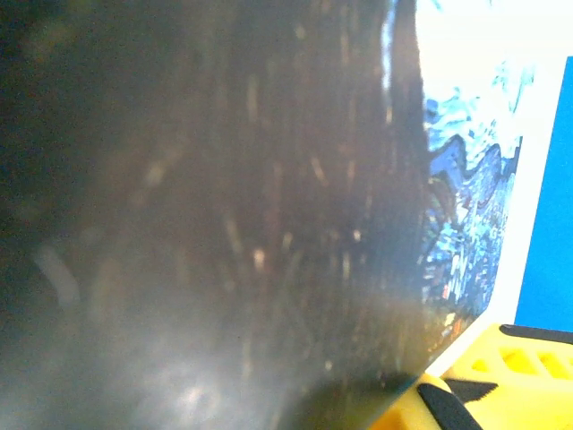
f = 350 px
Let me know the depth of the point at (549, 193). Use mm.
514
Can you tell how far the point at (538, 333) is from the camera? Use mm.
118
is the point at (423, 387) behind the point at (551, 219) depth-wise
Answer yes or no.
no
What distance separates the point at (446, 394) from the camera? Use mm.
59
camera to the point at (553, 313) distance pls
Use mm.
524
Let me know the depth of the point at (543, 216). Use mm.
521
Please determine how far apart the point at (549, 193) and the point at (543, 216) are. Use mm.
35
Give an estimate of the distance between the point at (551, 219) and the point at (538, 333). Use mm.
503
